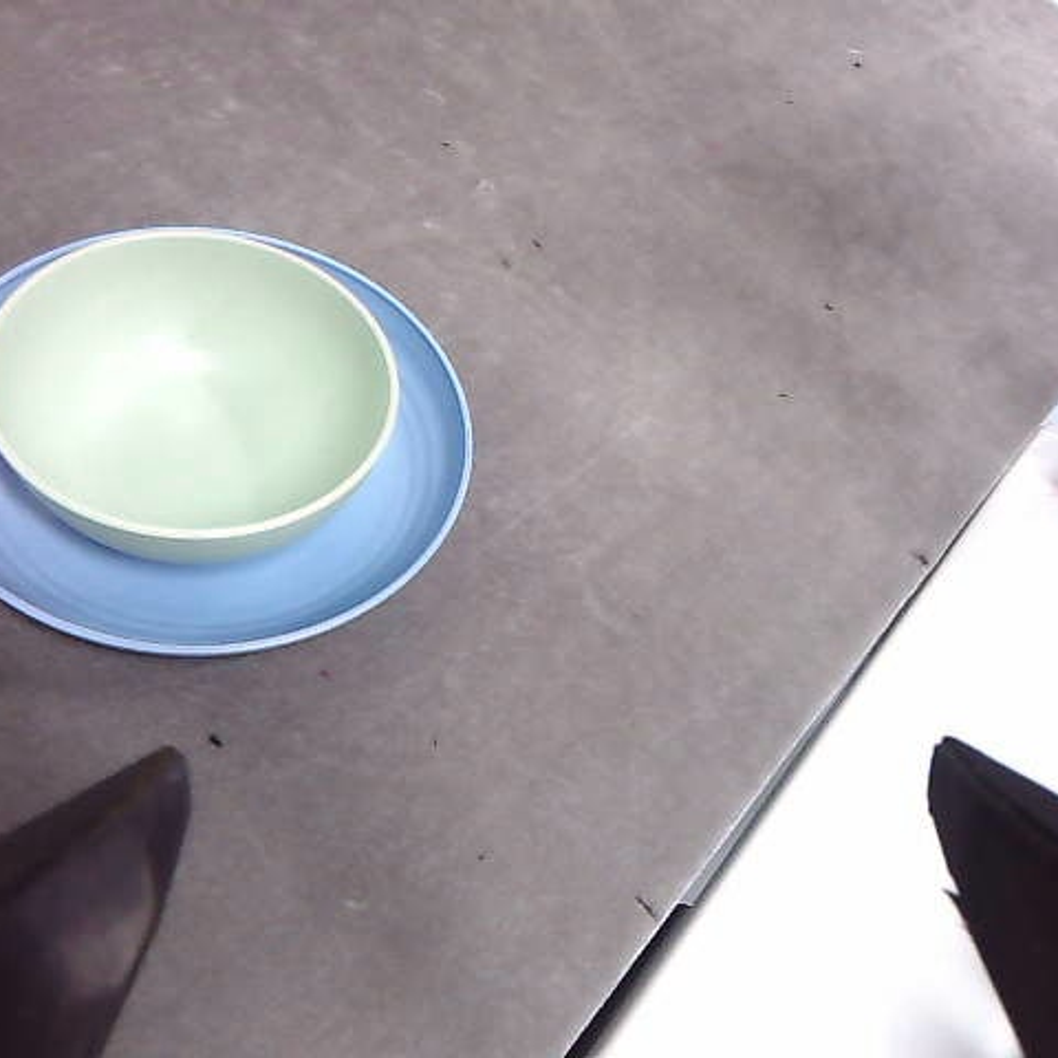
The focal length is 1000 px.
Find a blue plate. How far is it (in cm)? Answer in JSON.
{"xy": [109, 596], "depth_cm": 35.3}
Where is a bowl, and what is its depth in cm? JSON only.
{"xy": [190, 391], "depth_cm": 41.0}
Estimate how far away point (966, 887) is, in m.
0.110
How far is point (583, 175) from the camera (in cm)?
55.6
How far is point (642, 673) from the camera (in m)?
0.399
